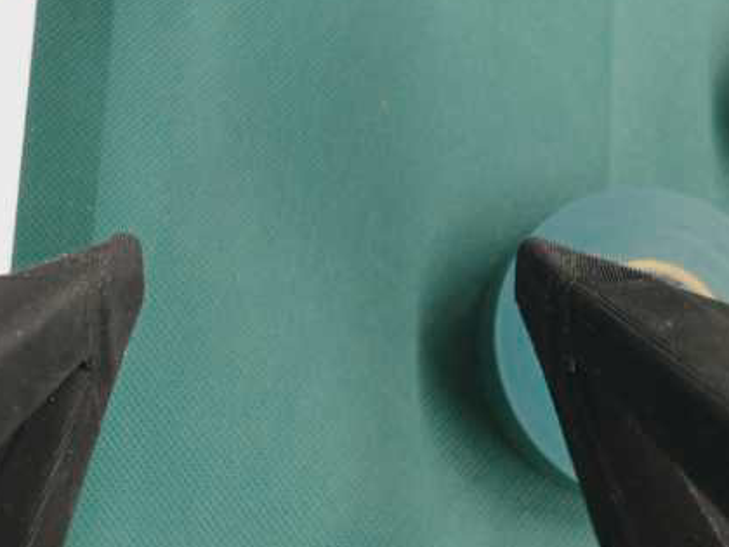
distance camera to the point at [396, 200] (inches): 10.2
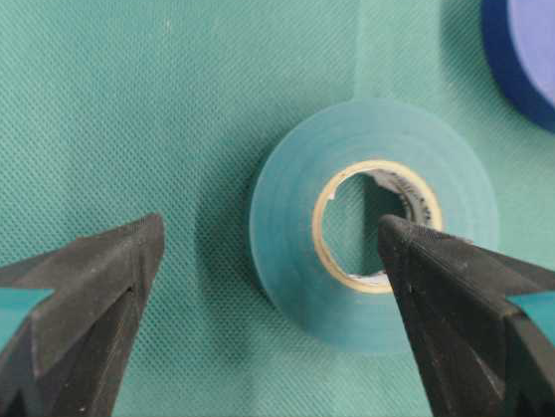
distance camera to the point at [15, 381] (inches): 3.4
